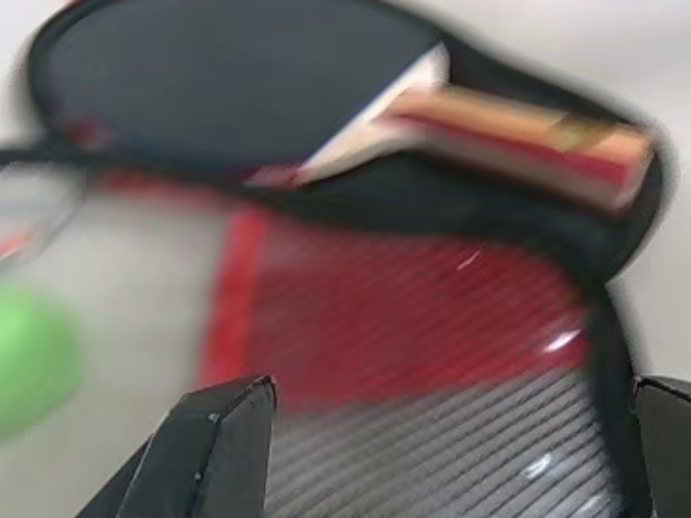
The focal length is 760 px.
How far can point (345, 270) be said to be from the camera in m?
0.23

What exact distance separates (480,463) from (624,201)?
0.389 feet

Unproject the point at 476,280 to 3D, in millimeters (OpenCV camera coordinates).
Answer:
(41, 7, 233)

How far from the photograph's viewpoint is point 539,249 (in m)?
0.24

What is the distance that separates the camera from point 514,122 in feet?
0.91

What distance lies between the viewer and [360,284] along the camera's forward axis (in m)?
0.23

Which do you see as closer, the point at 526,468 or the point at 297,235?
the point at 526,468

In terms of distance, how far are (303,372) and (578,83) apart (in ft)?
0.64

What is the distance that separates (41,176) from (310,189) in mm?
93

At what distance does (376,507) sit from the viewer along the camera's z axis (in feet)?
0.58

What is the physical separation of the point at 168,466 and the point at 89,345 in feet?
0.51

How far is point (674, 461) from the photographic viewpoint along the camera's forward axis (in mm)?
89

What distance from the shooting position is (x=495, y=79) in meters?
0.33

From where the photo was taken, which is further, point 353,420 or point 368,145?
point 368,145

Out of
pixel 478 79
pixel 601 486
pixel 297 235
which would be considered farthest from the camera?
pixel 478 79

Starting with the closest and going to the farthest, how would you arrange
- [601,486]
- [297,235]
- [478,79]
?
[601,486], [297,235], [478,79]

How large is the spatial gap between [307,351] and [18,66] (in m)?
0.19

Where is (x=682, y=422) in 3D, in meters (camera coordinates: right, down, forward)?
(0.041, 0.020, 0.087)

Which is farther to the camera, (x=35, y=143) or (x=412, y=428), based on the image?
(x=35, y=143)

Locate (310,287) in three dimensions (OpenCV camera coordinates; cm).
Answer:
(-1.0, 0.9, 23.0)

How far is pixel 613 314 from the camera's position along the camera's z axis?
0.22m

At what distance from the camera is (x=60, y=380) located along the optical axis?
20.6cm

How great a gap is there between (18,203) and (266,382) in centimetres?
18.4
